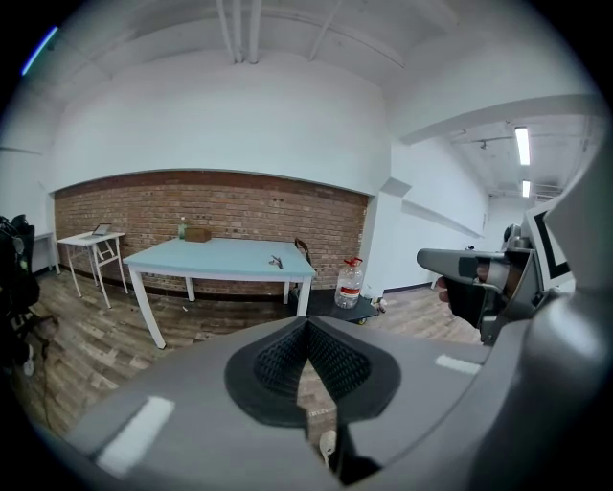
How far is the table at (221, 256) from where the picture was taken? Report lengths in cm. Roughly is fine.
Maybe 86 cm.

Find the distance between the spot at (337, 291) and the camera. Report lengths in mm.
Around 1462 mm.

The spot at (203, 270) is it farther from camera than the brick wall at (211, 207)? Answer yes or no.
No

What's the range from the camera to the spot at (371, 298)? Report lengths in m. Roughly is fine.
I'd say 1.73 m.

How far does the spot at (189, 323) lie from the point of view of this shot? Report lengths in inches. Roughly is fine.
Its depth is about 41 in.

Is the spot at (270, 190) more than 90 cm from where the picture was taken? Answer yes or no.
Yes

